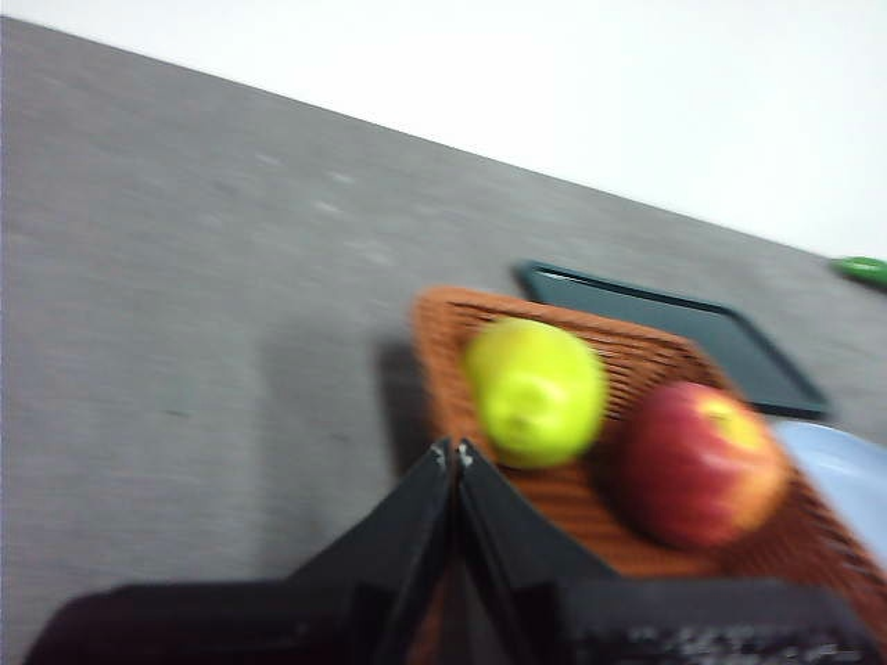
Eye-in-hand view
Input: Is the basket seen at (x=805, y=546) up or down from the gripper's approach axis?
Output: Down.
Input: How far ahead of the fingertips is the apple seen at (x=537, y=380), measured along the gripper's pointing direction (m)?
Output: 0.13 meters.
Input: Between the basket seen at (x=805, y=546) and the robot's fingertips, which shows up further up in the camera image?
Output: The robot's fingertips.
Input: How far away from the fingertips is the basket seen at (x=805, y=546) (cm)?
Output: 24 centimeters.
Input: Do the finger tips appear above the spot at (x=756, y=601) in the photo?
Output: Yes.
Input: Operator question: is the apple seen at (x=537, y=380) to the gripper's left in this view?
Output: No.
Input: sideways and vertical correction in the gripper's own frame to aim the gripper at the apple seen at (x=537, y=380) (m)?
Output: Right by 0.04 meters, down by 0.04 meters.
